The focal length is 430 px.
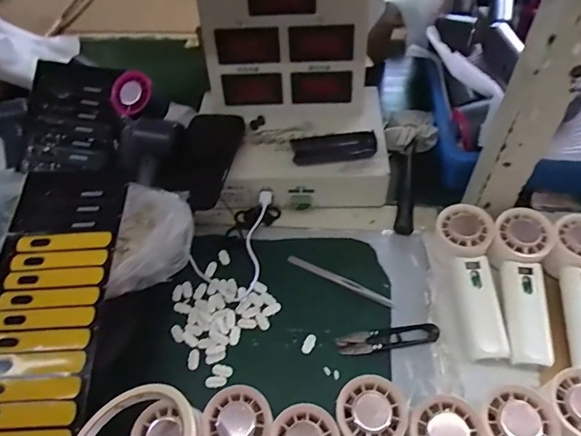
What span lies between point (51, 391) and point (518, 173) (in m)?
0.467

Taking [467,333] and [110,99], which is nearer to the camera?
[467,333]

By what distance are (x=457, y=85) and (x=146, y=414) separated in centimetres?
51.4

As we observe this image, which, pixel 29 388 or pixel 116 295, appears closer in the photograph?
pixel 29 388

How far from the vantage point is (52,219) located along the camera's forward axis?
0.437 m

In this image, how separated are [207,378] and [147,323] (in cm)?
8.0

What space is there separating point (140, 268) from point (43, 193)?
6.20 inches

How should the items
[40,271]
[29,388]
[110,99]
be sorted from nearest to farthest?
[29,388], [40,271], [110,99]

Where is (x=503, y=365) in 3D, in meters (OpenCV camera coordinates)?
(0.204, 0.142, 0.411)

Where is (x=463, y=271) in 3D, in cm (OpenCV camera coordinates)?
(17.8, 5.6, 44.1)

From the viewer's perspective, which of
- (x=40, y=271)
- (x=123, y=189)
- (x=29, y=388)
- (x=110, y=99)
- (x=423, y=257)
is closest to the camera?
(x=29, y=388)

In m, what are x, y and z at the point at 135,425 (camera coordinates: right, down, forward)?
(-0.127, 0.170, 0.351)

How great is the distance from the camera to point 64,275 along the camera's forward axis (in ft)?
1.313

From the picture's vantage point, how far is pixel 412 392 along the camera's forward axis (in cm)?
40.7

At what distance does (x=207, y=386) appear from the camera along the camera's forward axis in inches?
16.57

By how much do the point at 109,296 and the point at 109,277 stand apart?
0.088 feet

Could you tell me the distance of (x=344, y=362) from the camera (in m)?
0.430

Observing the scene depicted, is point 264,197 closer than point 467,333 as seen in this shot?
No

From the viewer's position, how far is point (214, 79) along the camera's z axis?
559mm

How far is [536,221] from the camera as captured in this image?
0.448 m

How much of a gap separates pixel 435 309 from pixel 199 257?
27.6 cm

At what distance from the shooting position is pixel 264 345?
44.5 cm

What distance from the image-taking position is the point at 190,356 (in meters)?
0.436
